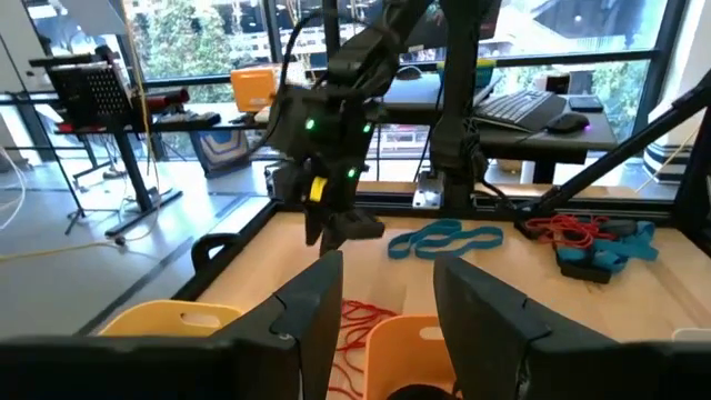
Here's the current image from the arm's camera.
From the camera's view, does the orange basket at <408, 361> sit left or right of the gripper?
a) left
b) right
b
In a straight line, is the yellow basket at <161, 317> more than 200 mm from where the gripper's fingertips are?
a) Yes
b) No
a
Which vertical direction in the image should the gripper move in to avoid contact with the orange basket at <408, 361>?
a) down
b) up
b
